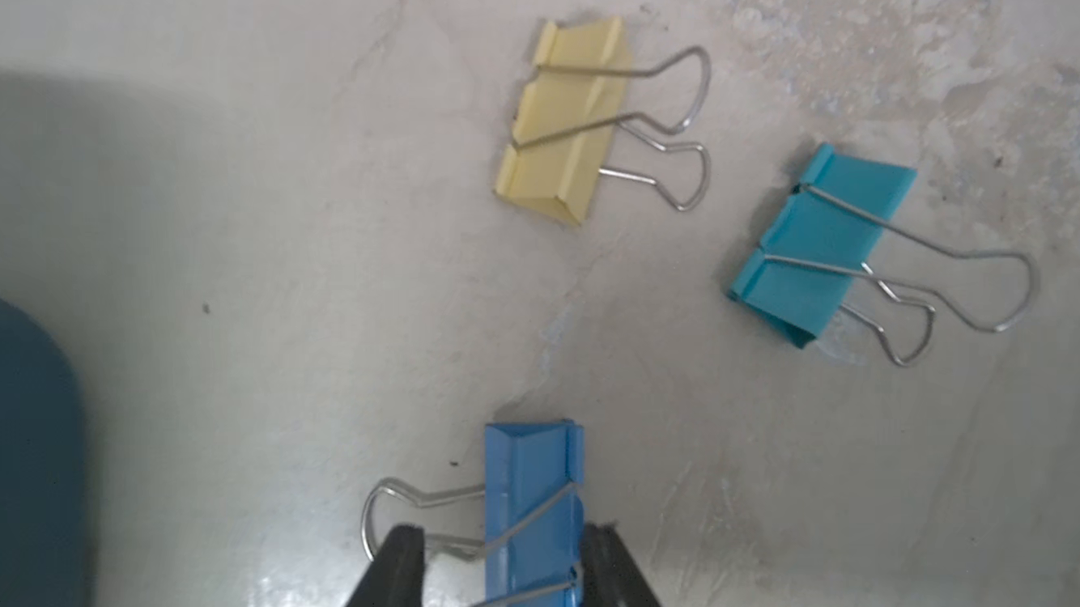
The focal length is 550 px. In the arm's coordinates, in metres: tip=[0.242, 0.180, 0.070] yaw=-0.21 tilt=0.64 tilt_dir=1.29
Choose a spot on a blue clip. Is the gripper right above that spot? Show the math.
Blue clip: pixel (806, 262)
Where the gripper would land: (496, 497)
Offset right in the picture ≈ 0.085 m
Offset up in the picture ≈ 0.058 m
Picture right, in the arm's axes = (cos(yaw), sin(yaw)) = (cos(-0.21), sin(-0.21)) = (0.978, -0.208)
Picture up, in the arm's axes = (-sin(yaw), cos(yaw)) = (0.208, 0.978)
Move = offset right * picture right + offset up * picture up = 0.085 * (0.978, -0.208) + 0.058 * (0.208, 0.978) = (0.095, 0.039) m
Goal = tip + move = (0.242, 0.180) + (0.095, 0.039) = (0.337, 0.219) m
Length of the move = sqrt(0.095^2 + 0.039^2) = 0.103 m
Lined up (within 0.02 m)? 0.103 >= 0.02, so no
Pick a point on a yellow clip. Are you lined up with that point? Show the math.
Yellow clip: pixel (547, 178)
Where the gripper would land: (496, 497)
Offset right in the picture ≈ 0.012 m
Offset up in the picture ≈ 0.077 m
Picture right, in the arm's axes = (cos(yaw), sin(yaw)) = (cos(-0.21), sin(-0.21)) = (0.978, -0.208)
Picture up, in the arm's axes = (-sin(yaw), cos(yaw)) = (0.208, 0.978)
Move = offset right * picture right + offset up * picture up = 0.012 * (0.978, -0.208) + 0.077 * (0.208, 0.978) = (0.028, 0.073) m
Goal = tip + move = (0.242, 0.180) + (0.028, 0.073) = (0.270, 0.253) m
Length of the move = sqrt(0.028^2 + 0.073^2) = 0.078 m
Lined up (within 0.02 m)? 0.078 >= 0.02, so no
